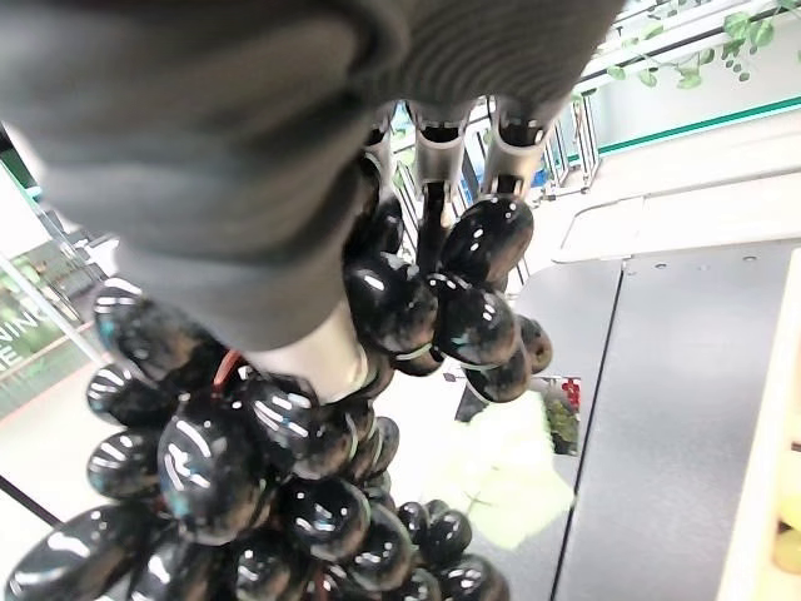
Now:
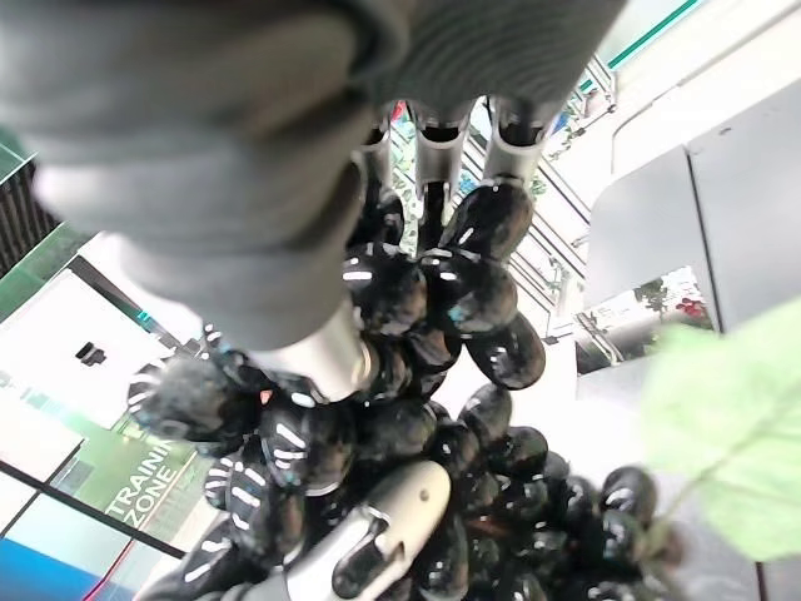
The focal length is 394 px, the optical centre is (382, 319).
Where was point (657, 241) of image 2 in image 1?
[569, 333]
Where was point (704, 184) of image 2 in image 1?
[626, 301]
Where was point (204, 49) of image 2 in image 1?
on the gripper
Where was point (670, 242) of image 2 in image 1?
[578, 340]
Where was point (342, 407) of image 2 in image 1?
on the gripper
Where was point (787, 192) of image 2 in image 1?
[689, 341]
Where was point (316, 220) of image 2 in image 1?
on the gripper
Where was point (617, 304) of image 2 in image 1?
hidden
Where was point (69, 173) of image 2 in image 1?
on the gripper
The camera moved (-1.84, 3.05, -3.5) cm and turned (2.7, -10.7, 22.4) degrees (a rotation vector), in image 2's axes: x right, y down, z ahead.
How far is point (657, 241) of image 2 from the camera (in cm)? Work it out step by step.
Same point in image 1: (569, 333)
Lens distortion: small
Without the rotation = (569, 333) rotated by (-2.7, 10.7, -22.4) degrees = (660, 258)
Parallax in y = 258 - 241 = 17 px
Pixels from centre = 258 - 319 = -61 px
Depth = (focal length · move down - pixels from centre · move ahead) / parallax = (394 · 3.05 - (-61) · (-3.5)) / 17 = (1201.7 - 213.5) / 17 = 988.2 / 17 = 58.1 cm
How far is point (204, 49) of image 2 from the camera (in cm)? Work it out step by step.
Same point in image 1: it moves with the camera, so can't triangulate
Depth by eye ≈ 4.1 cm
